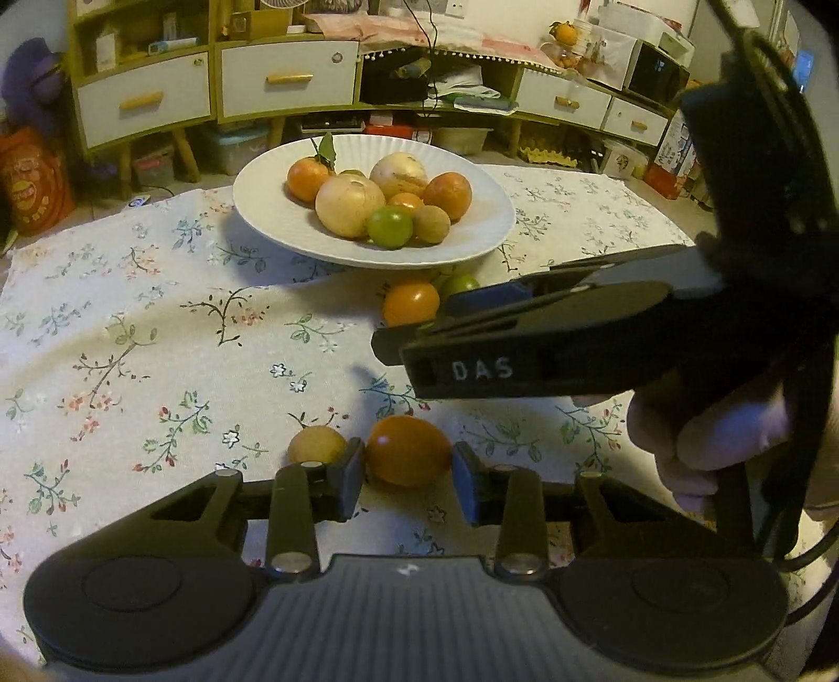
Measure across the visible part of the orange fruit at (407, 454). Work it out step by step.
Actual span ≈ 2.9 cm
Opposite edges: (406, 488), (410, 415)
Span in pixels = √((410 - 406)² + (488 - 415)²) = 73 px
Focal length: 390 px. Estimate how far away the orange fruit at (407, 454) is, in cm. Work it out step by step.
Depth = focal length × actual span / span in pixels = 390 × 2.9 / 73 = 15.5 cm
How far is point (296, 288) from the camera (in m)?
0.227
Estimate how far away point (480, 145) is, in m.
1.223
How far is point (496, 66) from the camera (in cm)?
100.5
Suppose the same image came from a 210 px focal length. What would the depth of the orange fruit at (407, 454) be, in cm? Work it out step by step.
Depth = focal length × actual span / span in pixels = 210 × 2.9 / 73 = 8.3 cm
